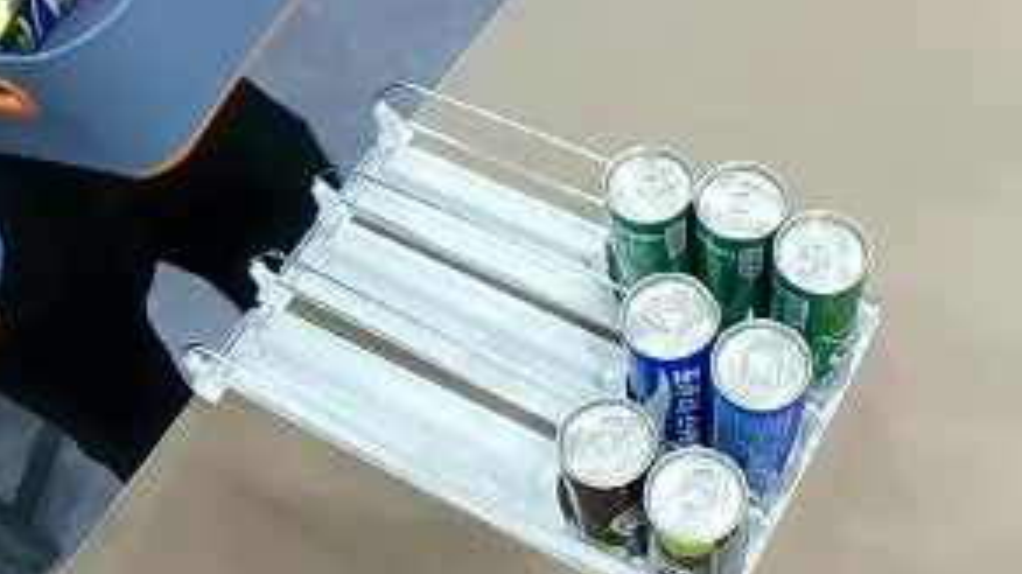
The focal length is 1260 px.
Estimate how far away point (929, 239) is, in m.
0.81
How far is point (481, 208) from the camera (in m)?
0.86
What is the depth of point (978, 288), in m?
0.79
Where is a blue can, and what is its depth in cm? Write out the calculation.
Pixel: (761, 362)
Edge pixels: (715, 409), (803, 409)
Size in pixels = 803 - 715 = 88 px
True size ~ 4.4 cm
Depth = focal length * true size / size in pixels = 1260 * 4.4 / 88 = 63.0 cm
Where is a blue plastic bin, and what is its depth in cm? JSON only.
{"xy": [141, 50], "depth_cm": 57.6}
